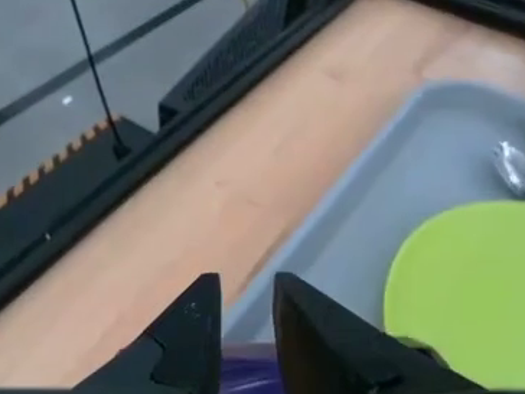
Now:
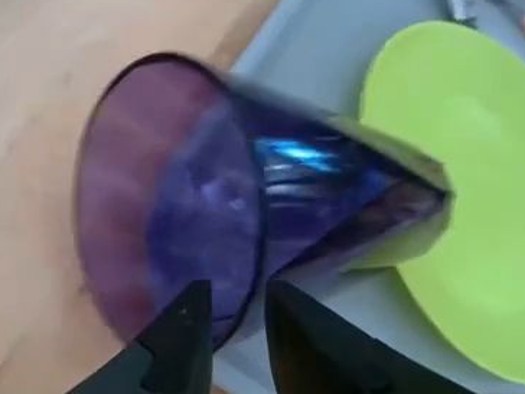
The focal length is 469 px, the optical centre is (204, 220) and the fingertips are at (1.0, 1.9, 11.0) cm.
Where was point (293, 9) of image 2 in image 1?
[324, 211]
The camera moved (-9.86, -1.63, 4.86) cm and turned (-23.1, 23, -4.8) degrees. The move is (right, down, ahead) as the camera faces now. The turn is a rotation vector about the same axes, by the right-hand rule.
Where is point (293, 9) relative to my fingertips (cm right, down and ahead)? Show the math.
Same point in image 1: (324, 211)
Lens distortion: small
Without the rotation = (324, 211) rotated by (23.1, -23, 4.8) degrees = (141, 12)
Parallax in x = 141 - 293 = -152 px
Pixels from centre = 141 - 204 = -63 px
Depth = (focal length * move right - pixels from centre * move ahead) / parallax = (469 * (-9.86) - (-63) * 4.86) / (-152) = (-4624.34 - (-306.18)) / (-152) = -4318.16 / (-152) = 28.4 cm
Right of the camera ≈ 5.5 cm
Down from the camera ≈ -12.9 cm
Offset = (right, down, depth) - fingertips = (5.5, -12.9, 28.4) - (1.0, 1.9, 11.0) = (4.5, -14.8, 17.4) cm
Between the fingers? no
